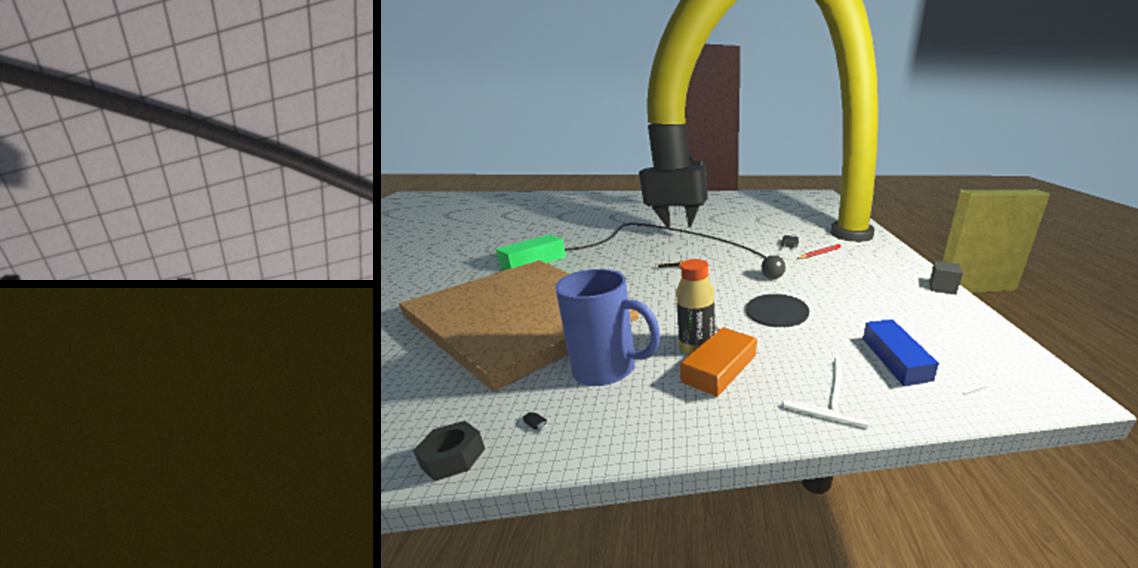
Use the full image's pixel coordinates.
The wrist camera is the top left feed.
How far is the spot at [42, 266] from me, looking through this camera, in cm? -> 13.7
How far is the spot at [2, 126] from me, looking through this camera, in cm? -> 11.2
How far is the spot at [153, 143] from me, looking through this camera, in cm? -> 12.2
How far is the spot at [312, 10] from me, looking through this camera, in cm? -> 11.2
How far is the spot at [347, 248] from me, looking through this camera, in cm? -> 15.3
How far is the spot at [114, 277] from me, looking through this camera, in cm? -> 14.4
